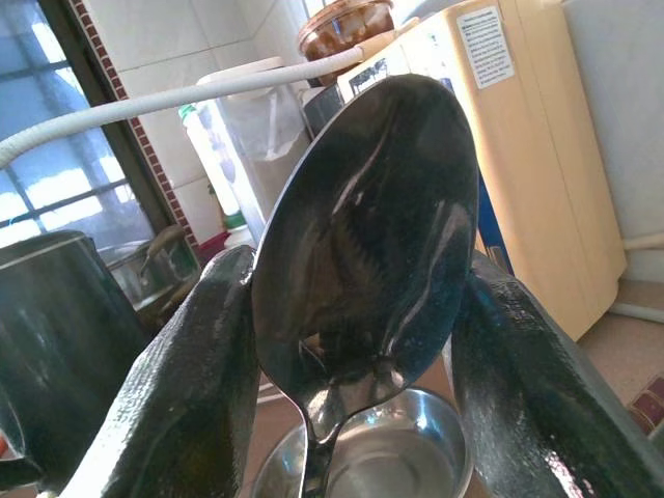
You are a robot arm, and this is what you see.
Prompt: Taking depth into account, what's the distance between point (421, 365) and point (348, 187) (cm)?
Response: 4.1 cm.

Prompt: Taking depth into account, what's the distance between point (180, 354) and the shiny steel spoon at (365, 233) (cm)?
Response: 3.9 cm.

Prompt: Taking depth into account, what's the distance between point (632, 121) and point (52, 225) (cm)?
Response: 98.3 cm.

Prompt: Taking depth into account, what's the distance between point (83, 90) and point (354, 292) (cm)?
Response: 94.4 cm.

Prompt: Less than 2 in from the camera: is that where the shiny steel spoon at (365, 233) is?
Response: No.

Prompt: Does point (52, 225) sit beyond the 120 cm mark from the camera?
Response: No.

